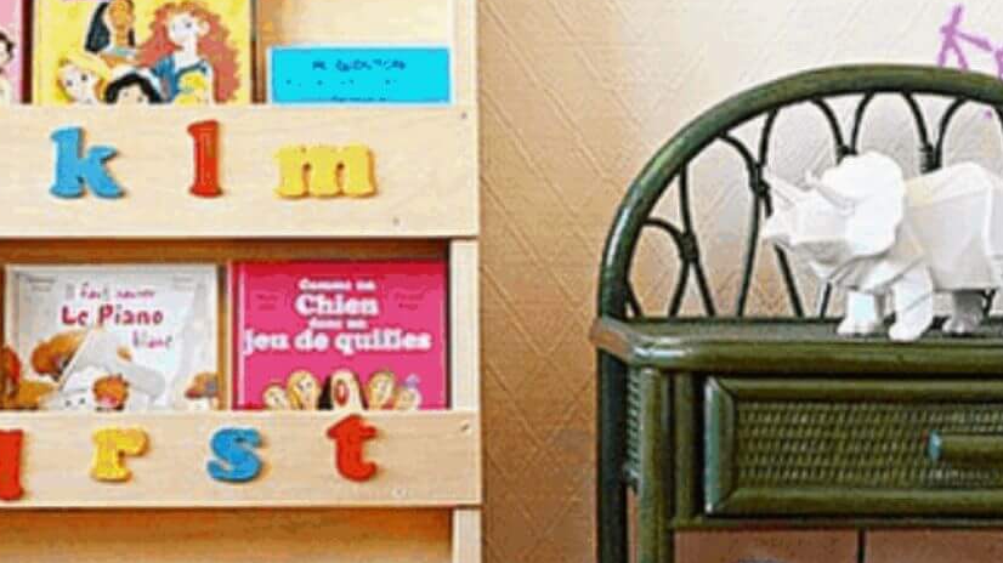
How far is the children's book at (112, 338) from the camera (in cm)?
243.9
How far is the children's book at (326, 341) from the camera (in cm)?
241.8
